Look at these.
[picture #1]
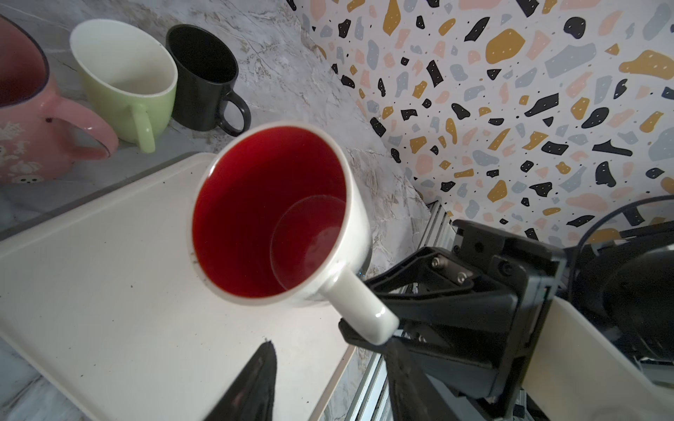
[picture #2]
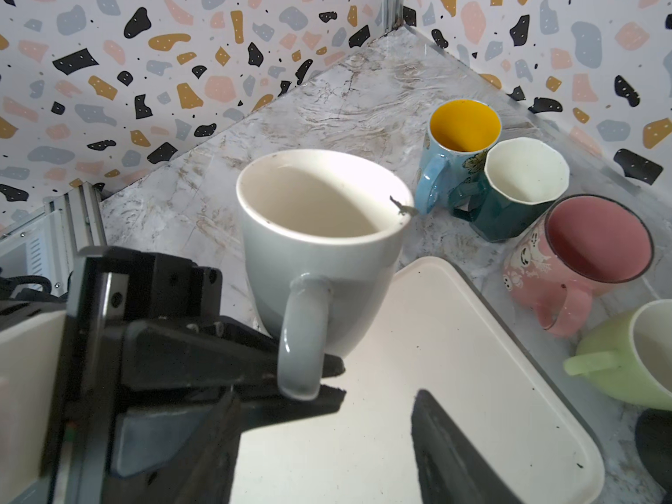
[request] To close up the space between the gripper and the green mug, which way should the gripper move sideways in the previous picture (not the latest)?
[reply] left
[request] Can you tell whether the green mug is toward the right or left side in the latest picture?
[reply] right
